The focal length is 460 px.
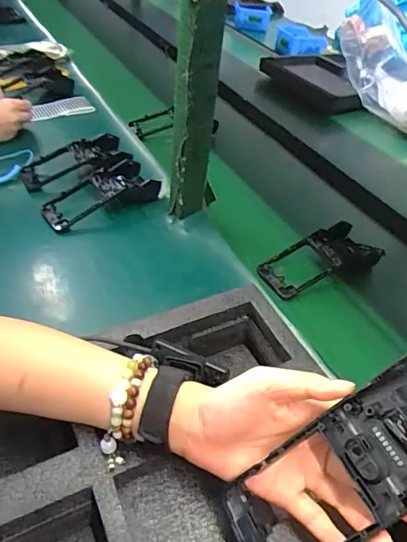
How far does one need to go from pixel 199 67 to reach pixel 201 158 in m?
0.131

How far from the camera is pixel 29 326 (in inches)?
15.15

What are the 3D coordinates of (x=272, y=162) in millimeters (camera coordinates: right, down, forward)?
(139, -219, 928)

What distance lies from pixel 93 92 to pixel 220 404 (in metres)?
0.940

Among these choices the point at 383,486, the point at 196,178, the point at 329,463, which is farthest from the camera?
the point at 196,178

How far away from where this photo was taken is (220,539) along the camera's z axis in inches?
13.46

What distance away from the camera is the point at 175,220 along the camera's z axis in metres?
0.714

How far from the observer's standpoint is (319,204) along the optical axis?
882 mm

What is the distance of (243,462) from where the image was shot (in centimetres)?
32.5

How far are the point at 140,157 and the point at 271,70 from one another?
2.223ft

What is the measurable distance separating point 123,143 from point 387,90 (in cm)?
69.9

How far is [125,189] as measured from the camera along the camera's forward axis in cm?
71.6

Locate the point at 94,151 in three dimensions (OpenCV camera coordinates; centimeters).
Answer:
(-19.2, -21.2, 81.5)

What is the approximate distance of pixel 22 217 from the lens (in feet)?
2.358

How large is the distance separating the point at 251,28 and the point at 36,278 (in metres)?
1.418

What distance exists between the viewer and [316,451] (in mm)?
316

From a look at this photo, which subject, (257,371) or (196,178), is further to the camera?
(196,178)

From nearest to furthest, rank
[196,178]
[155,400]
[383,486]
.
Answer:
1. [383,486]
2. [155,400]
3. [196,178]

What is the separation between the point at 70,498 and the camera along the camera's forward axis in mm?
341

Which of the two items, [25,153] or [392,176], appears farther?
[392,176]

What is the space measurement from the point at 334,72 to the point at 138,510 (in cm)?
132.6

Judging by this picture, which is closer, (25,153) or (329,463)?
(329,463)

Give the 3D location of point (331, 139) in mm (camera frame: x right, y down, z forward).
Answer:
(321, -332, 1157)
